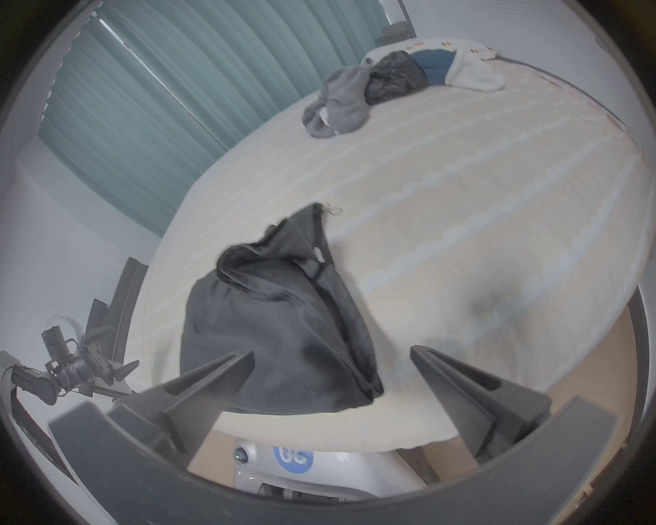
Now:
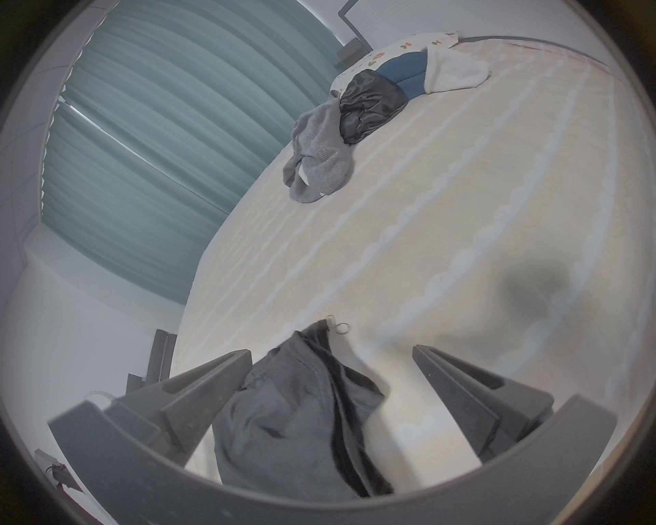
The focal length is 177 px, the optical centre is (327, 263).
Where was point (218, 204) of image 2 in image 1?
[220, 140]
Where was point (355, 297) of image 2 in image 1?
[350, 191]
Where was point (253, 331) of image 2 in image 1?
[249, 225]
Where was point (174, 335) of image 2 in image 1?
[145, 266]
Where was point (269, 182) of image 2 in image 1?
[282, 124]
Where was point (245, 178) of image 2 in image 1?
[255, 120]
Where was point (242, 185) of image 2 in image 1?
[250, 126]
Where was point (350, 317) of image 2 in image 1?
[343, 202]
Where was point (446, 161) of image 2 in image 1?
[438, 126]
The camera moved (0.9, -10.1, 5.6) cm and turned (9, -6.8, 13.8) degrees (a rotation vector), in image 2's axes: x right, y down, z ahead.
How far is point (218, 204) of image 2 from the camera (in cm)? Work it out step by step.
Match in image 1: (220, 140)
Lens distortion: too large to triangulate
Depth by eye ≈ 140.1 cm
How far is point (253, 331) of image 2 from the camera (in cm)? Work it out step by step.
Match in image 1: (249, 225)
Lens distortion: too large to triangulate
Depth by eye ≈ 27.0 cm
